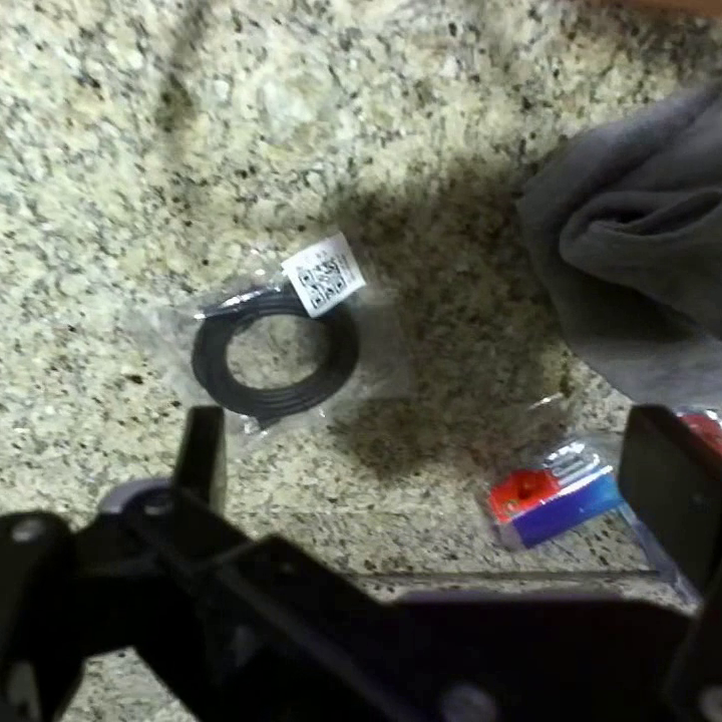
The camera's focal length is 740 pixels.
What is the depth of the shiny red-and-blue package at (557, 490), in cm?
72.1
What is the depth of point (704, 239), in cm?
43.0
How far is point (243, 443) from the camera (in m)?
0.648
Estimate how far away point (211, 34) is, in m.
0.448
